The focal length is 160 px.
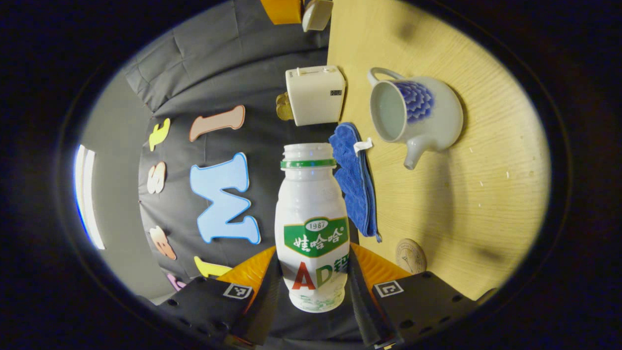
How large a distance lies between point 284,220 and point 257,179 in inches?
19.12

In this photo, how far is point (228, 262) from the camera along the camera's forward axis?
20.32 inches

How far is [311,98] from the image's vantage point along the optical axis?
0.40 metres

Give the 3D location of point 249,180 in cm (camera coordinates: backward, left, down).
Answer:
(-55.1, 22.7, 2.4)

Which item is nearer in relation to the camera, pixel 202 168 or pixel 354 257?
pixel 354 257

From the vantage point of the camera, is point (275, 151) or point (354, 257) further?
point (275, 151)

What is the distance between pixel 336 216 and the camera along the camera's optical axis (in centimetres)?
10.1

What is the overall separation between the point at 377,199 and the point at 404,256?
0.572ft

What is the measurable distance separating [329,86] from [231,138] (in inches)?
17.19

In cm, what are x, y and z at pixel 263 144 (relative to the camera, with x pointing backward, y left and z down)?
(-56.2, 17.7, -12.8)

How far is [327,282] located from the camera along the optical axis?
0.10m

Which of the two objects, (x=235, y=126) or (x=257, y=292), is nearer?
(x=257, y=292)

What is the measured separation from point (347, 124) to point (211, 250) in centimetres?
77.9

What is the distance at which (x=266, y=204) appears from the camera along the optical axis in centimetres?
53.8

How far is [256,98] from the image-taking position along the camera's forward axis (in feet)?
1.94

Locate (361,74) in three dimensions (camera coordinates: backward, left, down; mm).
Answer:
(-281, -117, -265)

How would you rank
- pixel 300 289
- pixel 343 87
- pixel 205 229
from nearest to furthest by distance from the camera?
1. pixel 300 289
2. pixel 343 87
3. pixel 205 229

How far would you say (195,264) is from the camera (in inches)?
20.55

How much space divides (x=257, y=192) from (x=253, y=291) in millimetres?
509

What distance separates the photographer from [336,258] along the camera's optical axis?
0.329 feet

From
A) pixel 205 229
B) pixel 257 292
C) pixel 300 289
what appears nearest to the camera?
pixel 257 292

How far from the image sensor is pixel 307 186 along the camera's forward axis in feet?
0.33

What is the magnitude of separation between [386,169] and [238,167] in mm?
494
